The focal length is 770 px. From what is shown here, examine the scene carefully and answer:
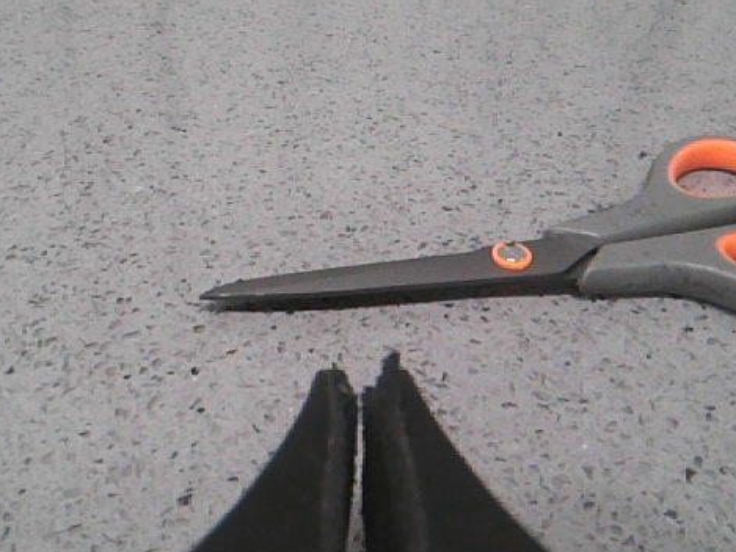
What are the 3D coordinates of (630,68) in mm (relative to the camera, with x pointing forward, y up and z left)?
(324, 88, -111)

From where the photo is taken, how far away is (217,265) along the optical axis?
0.22m

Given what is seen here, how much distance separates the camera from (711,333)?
201mm

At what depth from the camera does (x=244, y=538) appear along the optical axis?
2.88 inches

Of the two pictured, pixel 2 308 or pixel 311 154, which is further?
pixel 311 154

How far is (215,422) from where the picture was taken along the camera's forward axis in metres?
0.17

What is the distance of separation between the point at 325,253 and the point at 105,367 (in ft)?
0.22

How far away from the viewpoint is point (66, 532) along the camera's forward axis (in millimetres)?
154

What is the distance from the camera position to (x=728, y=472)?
169 mm

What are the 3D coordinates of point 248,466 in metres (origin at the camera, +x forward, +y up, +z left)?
(0.166, -0.039, 0.025)

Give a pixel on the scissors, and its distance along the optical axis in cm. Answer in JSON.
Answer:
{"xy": [567, 261], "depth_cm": 20.8}

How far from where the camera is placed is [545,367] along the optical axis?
190 millimetres

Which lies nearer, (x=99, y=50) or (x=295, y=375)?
(x=295, y=375)

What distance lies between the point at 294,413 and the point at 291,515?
10.1 centimetres

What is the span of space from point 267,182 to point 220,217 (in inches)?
0.93

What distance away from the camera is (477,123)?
0.28m

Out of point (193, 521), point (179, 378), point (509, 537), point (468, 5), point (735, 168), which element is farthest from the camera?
point (468, 5)

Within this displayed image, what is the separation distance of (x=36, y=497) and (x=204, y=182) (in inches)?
4.57
